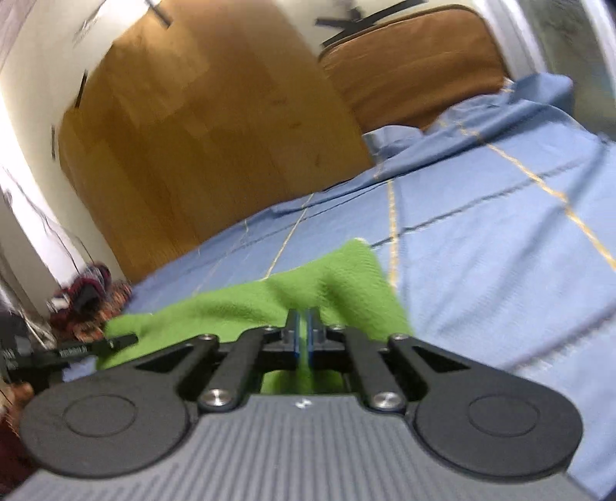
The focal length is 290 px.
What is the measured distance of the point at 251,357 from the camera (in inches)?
3.12

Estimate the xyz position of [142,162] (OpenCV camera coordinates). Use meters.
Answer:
(-0.364, -0.203, 0.546)

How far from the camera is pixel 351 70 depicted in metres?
0.394

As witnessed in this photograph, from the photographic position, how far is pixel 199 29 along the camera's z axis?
388mm

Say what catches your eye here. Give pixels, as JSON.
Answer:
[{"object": "garment", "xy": [246, 305]}]

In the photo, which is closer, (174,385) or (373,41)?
(174,385)

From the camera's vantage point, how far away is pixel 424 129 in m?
0.414

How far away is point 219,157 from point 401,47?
38.8 cm

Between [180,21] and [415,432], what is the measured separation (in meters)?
0.644

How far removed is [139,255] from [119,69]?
0.474 metres

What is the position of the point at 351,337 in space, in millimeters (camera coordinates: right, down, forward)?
(16, 29, 94)

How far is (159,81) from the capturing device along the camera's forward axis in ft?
1.467

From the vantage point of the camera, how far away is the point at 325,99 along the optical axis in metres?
0.428

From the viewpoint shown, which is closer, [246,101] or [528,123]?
[528,123]

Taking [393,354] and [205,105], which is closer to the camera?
[393,354]

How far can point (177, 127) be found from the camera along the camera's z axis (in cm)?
49.7

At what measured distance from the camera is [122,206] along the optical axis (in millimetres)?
606

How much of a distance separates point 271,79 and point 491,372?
1.659 feet
